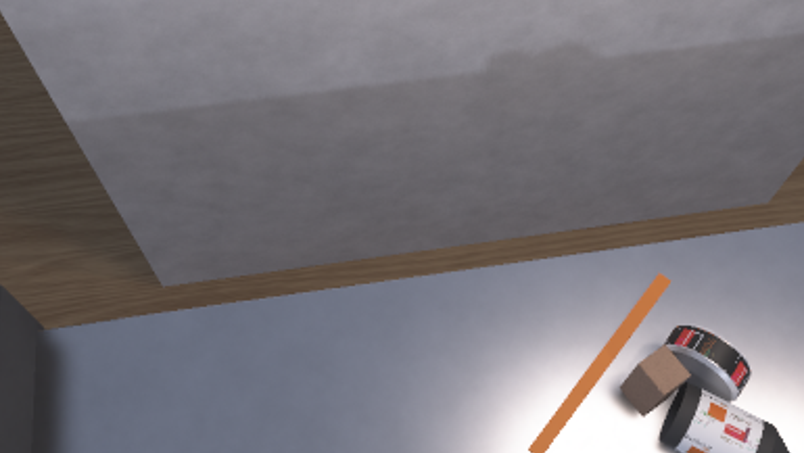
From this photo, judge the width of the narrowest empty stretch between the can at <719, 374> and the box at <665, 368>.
9 mm

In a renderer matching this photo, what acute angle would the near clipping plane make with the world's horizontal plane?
25°

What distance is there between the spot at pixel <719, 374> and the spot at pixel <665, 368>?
53 mm

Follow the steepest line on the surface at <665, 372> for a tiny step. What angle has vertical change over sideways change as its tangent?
1°

